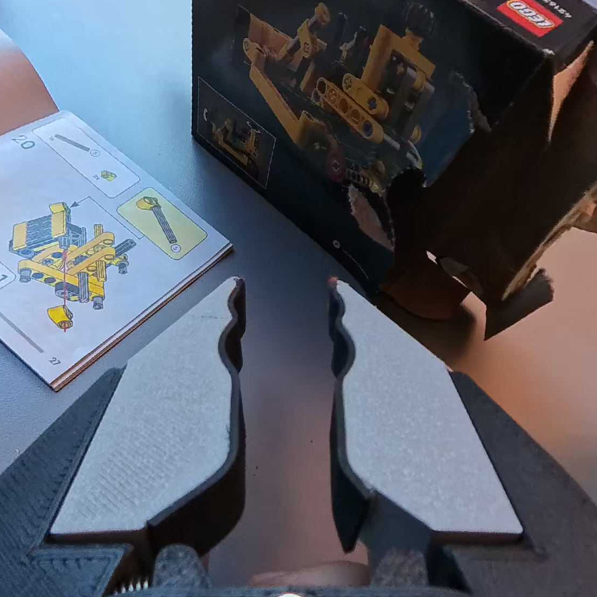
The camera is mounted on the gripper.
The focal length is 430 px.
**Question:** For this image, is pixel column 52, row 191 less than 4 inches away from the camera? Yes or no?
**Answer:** no

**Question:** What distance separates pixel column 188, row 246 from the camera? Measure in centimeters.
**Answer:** I'd say 20.6 centimeters.

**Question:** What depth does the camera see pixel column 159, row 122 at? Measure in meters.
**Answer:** 0.250 meters, roughly.

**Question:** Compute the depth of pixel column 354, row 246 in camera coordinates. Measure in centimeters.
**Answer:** Around 21.0 centimeters.

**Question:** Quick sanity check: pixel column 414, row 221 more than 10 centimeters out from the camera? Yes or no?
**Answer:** yes

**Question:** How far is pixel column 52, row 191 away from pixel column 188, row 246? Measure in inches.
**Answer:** Somewhere around 2.6 inches.

